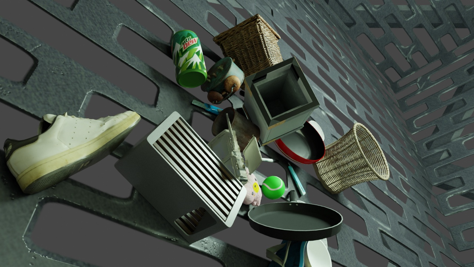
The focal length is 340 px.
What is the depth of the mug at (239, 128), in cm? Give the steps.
Edge pixels: (218, 113), (258, 140)
True size parallel to the image plane ≈ 12.9 cm
Apparent size = √((258 - 218)² + (140 - 113)²) = 48 px
Depth = focal length × true size / apparent size = 340 × 12.9 / 48 = 91.4 cm
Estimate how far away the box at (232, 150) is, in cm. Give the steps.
Edge pixels: (211, 139), (253, 174)
True size parallel to the image plane ≈ 12.8 cm
Apparent size = √((253 - 211)² + (174 - 139)²) = 55 px
Depth = focal length × true size / apparent size = 340 × 12.8 / 55 = 79.1 cm
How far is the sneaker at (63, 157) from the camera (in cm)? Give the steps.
Edge pixels: (14, 177), (137, 113)
True size parallel to the image plane ≈ 23.8 cm
Apparent size = √((137 - 14)² + (177 - 113)²) = 139 px
Depth = focal length × true size / apparent size = 340 × 23.8 / 139 = 58.2 cm
